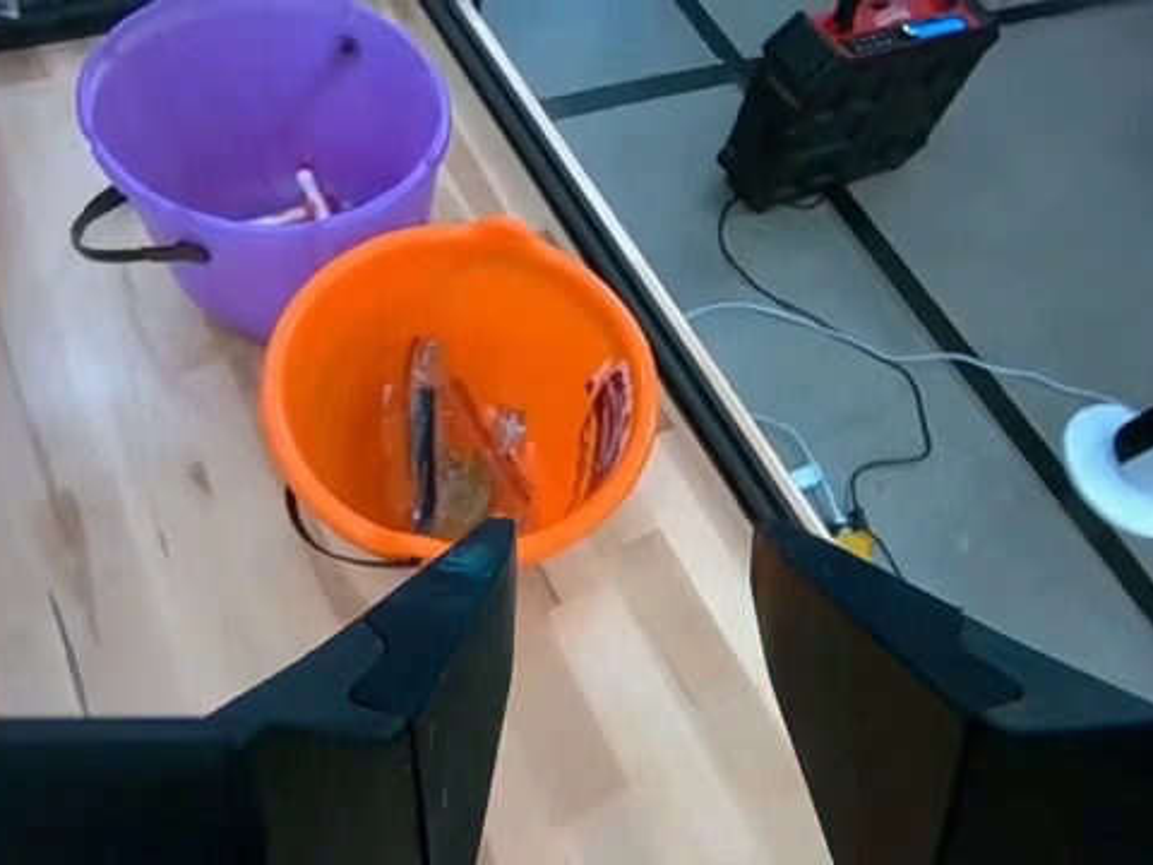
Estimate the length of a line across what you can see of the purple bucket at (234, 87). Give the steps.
Actual size ≈ 15.0 cm
Edge pixels: (99, 163), (435, 175)
Apparent size = √((435 − 99)² + (175 − 163)²) = 336 px
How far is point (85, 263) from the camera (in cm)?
47.8
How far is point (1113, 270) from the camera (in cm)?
190.0
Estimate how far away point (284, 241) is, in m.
0.356
